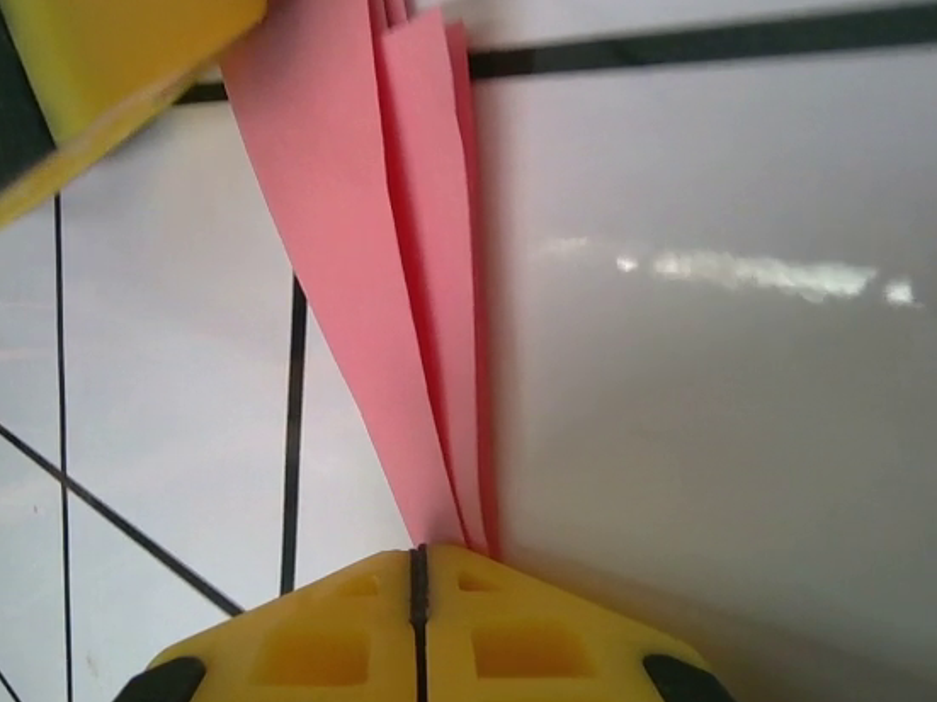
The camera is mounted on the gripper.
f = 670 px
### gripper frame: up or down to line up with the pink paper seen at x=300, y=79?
Up

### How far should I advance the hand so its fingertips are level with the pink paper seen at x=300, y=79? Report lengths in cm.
Approx. 3.8 cm

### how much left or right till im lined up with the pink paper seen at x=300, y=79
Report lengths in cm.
Left by 1.8 cm

